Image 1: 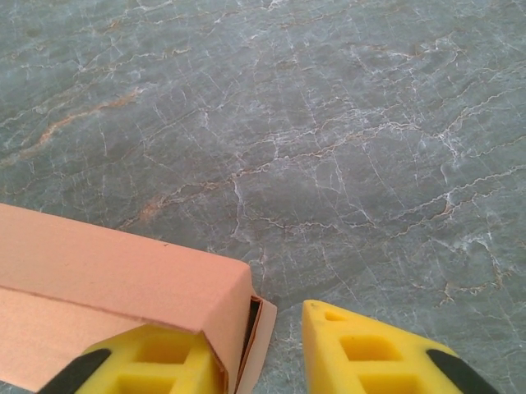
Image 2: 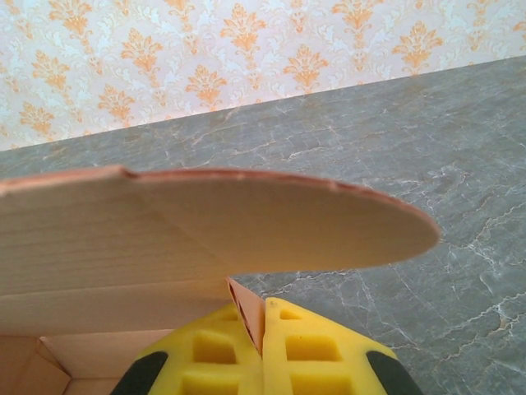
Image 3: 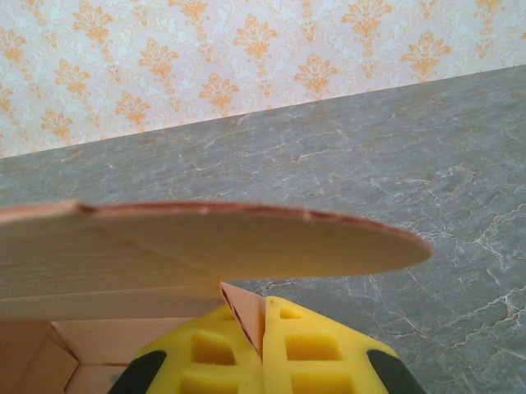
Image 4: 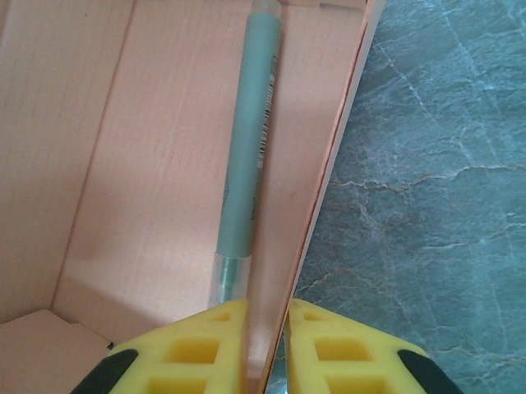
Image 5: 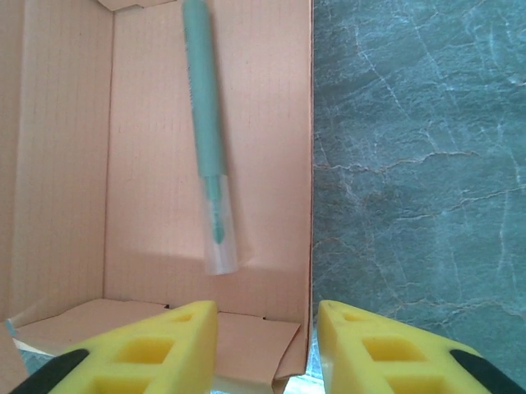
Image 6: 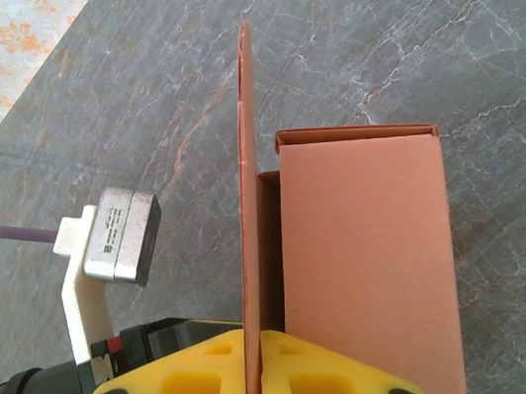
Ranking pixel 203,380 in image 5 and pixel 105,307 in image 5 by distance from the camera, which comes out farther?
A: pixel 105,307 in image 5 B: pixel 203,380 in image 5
A
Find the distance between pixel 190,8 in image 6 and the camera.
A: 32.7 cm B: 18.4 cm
A
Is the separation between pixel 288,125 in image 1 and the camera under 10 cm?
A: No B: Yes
A
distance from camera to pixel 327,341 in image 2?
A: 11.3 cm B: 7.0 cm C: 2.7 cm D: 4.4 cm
B
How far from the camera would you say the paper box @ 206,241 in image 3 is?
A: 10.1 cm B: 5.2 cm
B
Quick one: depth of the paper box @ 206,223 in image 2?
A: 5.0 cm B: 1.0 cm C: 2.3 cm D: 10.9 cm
A
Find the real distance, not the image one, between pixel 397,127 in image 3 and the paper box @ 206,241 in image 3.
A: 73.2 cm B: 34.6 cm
B
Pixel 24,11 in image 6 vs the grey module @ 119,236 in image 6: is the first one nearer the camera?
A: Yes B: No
B
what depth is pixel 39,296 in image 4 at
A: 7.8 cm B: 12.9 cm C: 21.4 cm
B
